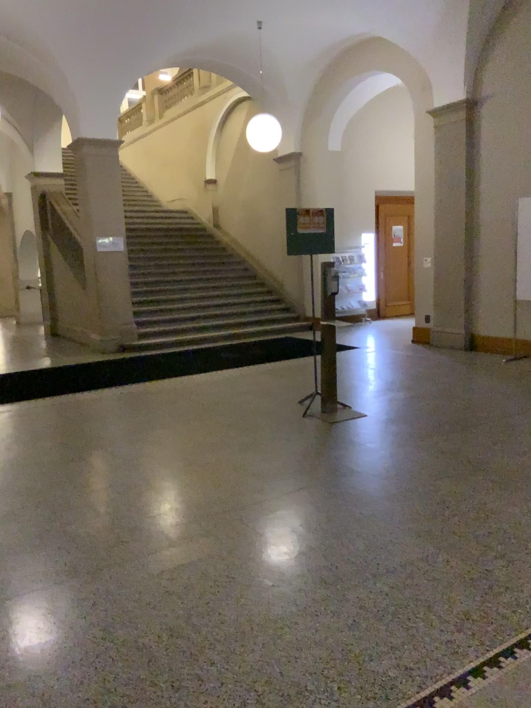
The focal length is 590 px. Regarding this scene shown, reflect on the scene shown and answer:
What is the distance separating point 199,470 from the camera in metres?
3.96

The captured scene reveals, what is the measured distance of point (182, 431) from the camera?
16.0 feet

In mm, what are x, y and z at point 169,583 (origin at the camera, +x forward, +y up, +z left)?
(2564, -1028, 414)

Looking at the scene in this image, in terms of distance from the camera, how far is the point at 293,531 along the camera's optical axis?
302 cm

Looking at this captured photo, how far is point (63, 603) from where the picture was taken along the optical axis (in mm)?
2457

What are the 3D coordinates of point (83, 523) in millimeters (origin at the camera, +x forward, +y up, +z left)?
(3221, -960, 986)

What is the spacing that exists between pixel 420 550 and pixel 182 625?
1157 mm

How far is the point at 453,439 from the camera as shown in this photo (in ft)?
14.2

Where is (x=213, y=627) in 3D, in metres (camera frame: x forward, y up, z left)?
(2.24, -1.07, 0.19)

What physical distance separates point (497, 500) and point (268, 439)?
1812 mm

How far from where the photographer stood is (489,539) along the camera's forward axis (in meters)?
2.83

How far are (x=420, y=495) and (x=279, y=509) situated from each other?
0.81m

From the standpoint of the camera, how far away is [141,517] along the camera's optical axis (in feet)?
10.7

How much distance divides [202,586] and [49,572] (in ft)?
2.42

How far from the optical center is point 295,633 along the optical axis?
7.18 ft

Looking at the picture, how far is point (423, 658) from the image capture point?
203cm
